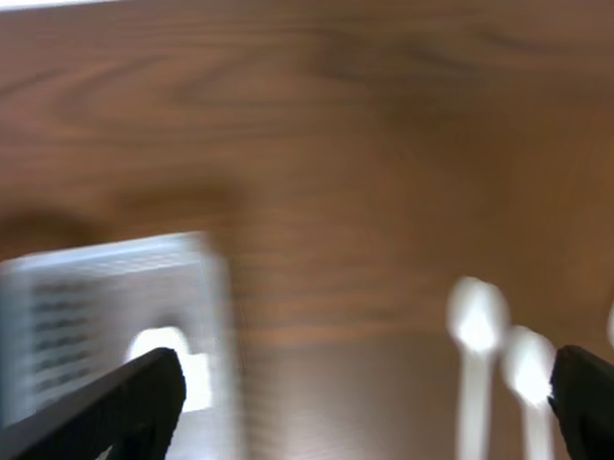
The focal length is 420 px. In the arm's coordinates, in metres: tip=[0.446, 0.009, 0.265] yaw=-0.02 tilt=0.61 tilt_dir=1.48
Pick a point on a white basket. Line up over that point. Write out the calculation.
White basket: at (83, 295)
Going straight down, the gripper lands at: (345, 322)
Offset right in the picture ~ -0.218 m
Offset up in the picture ~ 0.022 m
Picture right, in the arm's axes = (cos(yaw), sin(yaw)) = (cos(-0.02), sin(-0.02)) = (1.000, -0.020)
Picture up, in the arm's axes = (-sin(yaw), cos(yaw)) = (0.020, 1.000)
Move = offset right * picture right + offset up * picture up = -0.218 * (1.000, -0.020) + 0.022 * (0.020, 1.000) = (-0.218, 0.026) m
Target = tip + move = (0.446, 0.009) + (-0.218, 0.026) = (0.228, 0.035) m
Distance to move = sqrt((-0.218)**2 + 0.026**2) = 0.220 m
Lined up before moving (within 0.02 m)? 0.220 >= 0.02, so no
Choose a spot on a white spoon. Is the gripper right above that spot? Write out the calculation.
White spoon: at (479, 311)
Going straight down, the gripper lands at: (345, 322)
Offset right in the picture ~ 0.120 m
Offset up in the picture ~ 0.010 m
Picture right, in the arm's axes = (cos(yaw), sin(yaw)) = (cos(-0.02), sin(-0.02)) = (1.000, -0.020)
Picture up, in the arm's axes = (-sin(yaw), cos(yaw)) = (0.020, 1.000)
Move = offset right * picture right + offset up * picture up = 0.120 * (1.000, -0.020) + 0.010 * (0.020, 1.000) = (0.120, 0.008) m
Target = tip + move = (0.446, 0.009) + (0.120, 0.008) = (0.566, 0.017) m
Distance to move = sqrt(0.120**2 + 0.008**2) = 0.120 m
Lined up (within 0.02 m)? 0.120 >= 0.02, so no
